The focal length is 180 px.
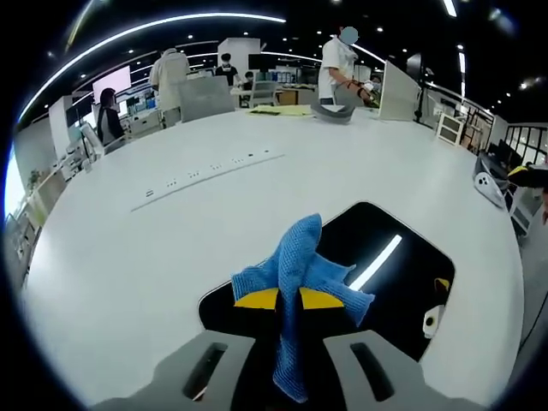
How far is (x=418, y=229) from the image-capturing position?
186 mm

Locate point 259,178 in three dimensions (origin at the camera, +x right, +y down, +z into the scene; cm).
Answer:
(-3.5, -4.7, 26.8)

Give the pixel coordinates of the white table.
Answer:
(128, 257)

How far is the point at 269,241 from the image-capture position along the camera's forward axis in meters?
0.177

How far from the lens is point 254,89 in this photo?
7.661ft

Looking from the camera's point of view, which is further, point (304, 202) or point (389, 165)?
point (389, 165)

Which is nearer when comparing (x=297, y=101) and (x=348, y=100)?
(x=348, y=100)

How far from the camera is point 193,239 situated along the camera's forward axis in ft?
0.574

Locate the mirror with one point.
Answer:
(402, 274)

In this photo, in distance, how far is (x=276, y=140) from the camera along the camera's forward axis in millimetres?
403

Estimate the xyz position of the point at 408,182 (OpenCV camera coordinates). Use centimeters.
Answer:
(23.2, -5.0, 27.7)

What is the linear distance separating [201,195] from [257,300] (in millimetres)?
190

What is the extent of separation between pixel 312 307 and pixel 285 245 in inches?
2.29

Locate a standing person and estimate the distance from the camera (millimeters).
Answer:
[337, 70], 1055 millimeters

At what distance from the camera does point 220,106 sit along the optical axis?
124.5 centimetres

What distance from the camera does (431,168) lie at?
1.150 feet

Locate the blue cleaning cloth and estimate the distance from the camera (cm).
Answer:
(297, 282), 11.7 cm

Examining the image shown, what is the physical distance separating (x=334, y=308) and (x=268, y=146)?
1.158 ft

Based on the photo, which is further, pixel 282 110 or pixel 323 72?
pixel 323 72

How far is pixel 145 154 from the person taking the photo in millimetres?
395

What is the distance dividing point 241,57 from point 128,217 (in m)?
5.580
